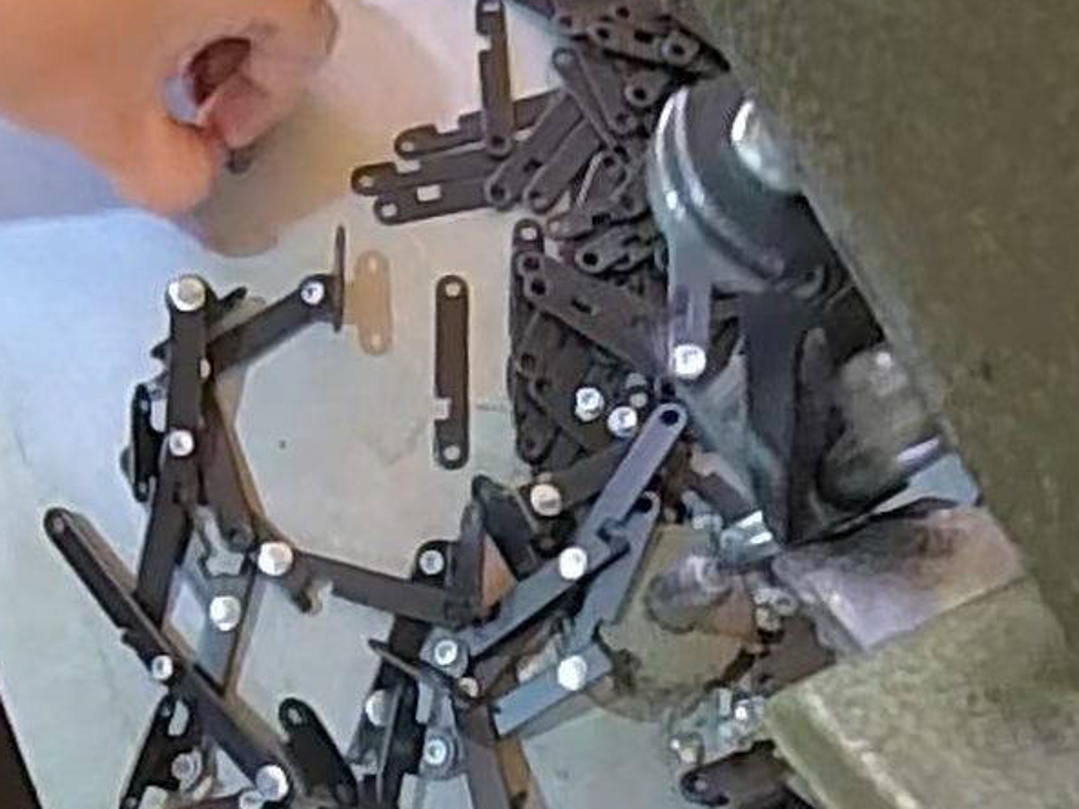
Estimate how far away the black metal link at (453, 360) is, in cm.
37.4
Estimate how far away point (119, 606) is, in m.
0.343
